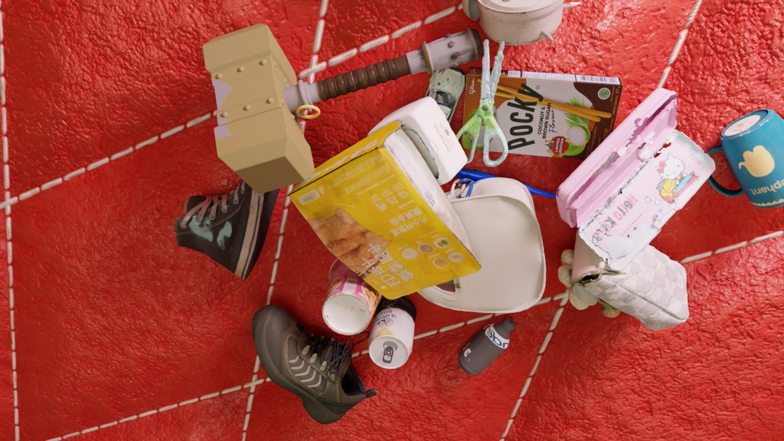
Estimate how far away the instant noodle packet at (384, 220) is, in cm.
73.9
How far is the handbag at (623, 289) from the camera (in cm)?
77.9
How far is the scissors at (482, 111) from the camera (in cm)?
70.1
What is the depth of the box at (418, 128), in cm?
73.4
